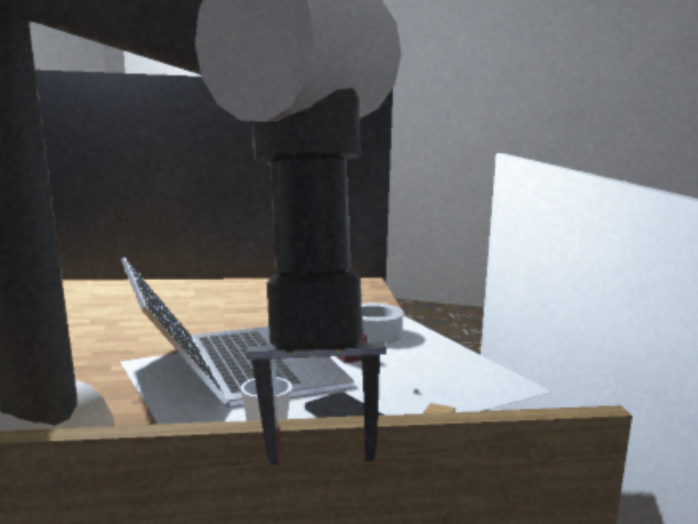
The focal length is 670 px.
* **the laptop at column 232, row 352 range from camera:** 118.0 cm.
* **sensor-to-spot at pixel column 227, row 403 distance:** 99.3 cm.
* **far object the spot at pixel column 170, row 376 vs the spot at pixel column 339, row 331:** The spot at pixel column 170, row 376.
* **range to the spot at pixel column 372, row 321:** 125.7 cm.
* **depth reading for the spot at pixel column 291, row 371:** 110.0 cm.
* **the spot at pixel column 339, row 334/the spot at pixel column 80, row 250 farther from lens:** The spot at pixel column 80, row 250.
